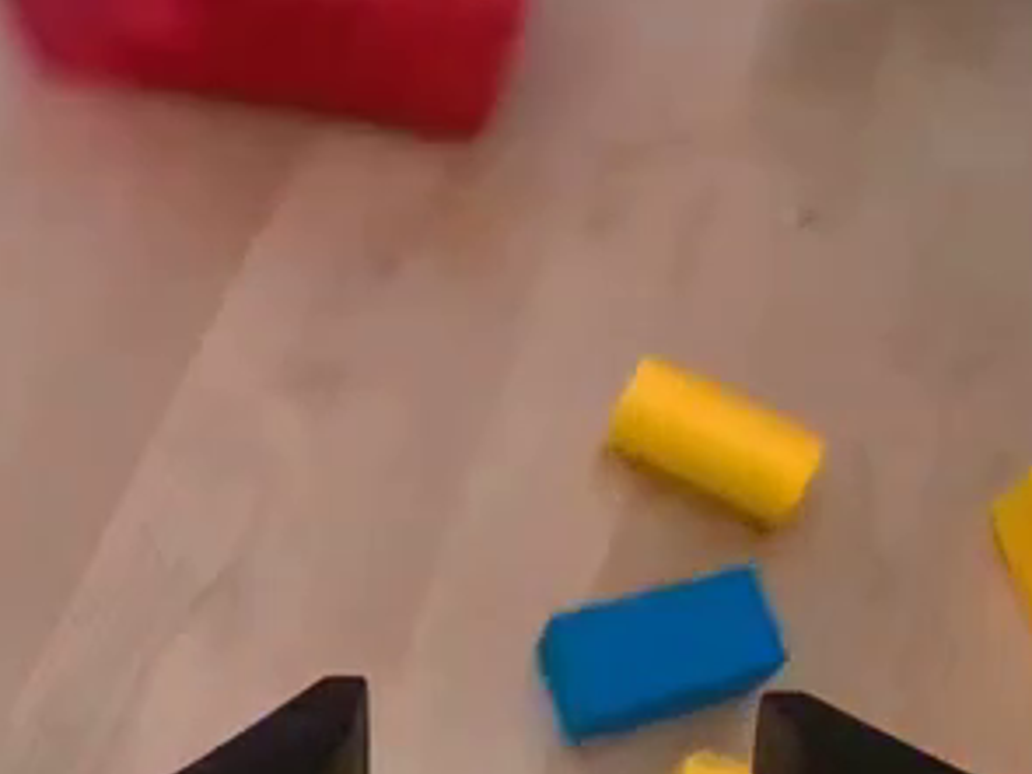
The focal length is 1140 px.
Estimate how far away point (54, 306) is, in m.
0.356
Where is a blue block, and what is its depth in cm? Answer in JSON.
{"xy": [662, 649], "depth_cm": 29.9}
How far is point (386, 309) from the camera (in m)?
0.368
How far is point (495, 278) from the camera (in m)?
0.378
